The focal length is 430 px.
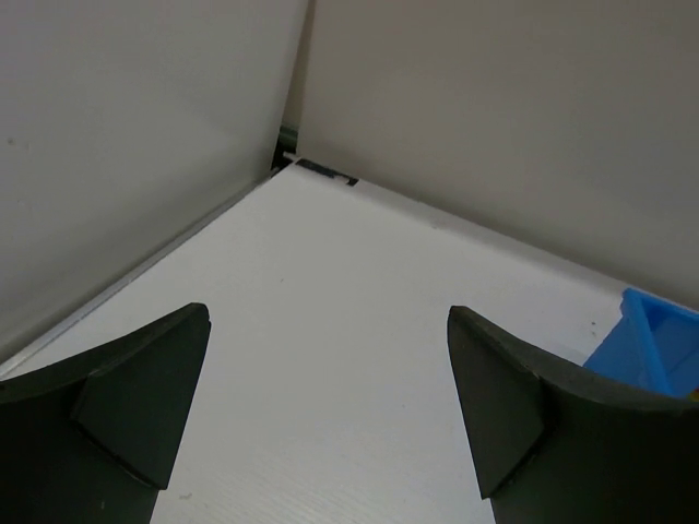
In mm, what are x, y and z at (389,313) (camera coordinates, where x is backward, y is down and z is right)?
(-491, 54, 55)

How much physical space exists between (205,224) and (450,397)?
0.363 meters

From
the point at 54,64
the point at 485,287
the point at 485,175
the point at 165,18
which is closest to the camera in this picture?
the point at 54,64

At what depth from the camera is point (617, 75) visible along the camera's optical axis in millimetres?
553

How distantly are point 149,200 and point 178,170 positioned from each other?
0.182 feet

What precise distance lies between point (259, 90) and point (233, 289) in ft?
1.076

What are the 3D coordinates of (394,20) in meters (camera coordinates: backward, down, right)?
(-0.619, -0.358, 0.078)

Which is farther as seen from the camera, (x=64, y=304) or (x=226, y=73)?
(x=226, y=73)

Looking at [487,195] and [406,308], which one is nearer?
[406,308]

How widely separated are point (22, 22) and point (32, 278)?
21.5cm

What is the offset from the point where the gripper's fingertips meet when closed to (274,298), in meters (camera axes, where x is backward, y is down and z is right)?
(-0.321, 0.019, -0.067)

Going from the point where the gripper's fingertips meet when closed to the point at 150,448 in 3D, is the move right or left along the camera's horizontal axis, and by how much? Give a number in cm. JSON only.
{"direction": "left", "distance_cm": 4.3}

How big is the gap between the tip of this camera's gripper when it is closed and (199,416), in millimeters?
251

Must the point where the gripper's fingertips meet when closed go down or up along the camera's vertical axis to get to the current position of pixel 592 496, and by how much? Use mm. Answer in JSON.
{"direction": "down", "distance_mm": 18}

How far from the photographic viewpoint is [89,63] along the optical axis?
1.168 feet

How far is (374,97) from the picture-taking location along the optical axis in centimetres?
68.7

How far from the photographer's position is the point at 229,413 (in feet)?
1.169

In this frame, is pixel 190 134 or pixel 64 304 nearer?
pixel 64 304

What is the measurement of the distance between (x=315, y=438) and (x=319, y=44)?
0.590m

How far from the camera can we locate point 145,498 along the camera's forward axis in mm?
105

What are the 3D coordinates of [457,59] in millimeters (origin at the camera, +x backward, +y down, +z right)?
(-614, -298, 167)

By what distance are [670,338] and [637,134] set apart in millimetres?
297

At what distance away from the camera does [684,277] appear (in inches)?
25.40

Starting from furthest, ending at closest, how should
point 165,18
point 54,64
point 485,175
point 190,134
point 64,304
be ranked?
point 485,175 → point 190,134 → point 64,304 → point 165,18 → point 54,64

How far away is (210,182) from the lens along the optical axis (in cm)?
61.2

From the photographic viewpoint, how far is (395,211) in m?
0.677

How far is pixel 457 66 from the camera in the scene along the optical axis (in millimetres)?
618
